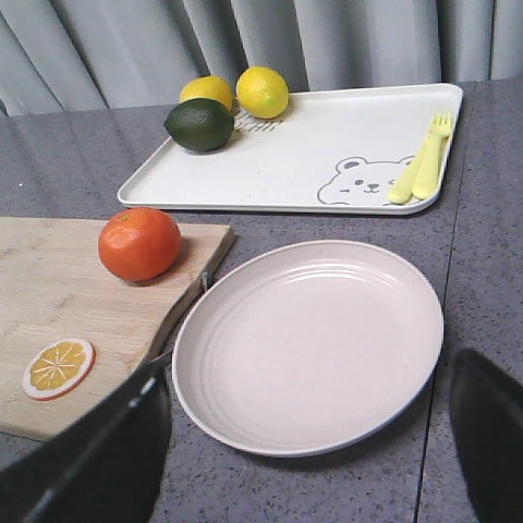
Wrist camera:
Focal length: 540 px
Q1. Would a person facing the camera need to reach to their right to get the wooden cutting board seen at (38, 288)?
A1. yes

Q2. If both were moved onto an empty tray, which would take up more of its surface, the plate seen at (312, 343) or the orange seen at (140, 242)?
A2. the plate

Q3. Would the claim that the orange seen at (140, 242) is smaller than the plate seen at (312, 343) be incorrect for the real objects?
A3. no

Q4. Say the orange seen at (140, 242) is blown leftward. Does it drift toward the edge or the middle of the image?
A4. the edge

